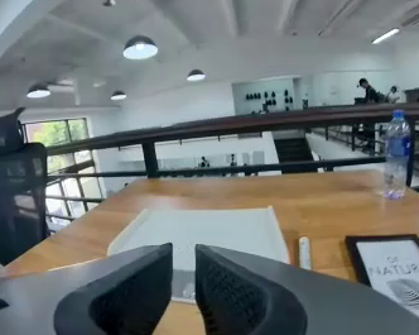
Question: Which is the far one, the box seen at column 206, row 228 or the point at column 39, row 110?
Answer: The point at column 39, row 110.

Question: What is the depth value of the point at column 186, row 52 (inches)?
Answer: ~207.4 in.

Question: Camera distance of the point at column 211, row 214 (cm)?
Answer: ~33.8 cm.

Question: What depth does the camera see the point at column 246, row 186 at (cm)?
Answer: ~63.9 cm.

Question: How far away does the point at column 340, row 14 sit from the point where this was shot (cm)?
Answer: ~333.2 cm.

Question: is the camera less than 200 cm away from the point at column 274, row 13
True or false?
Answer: False.

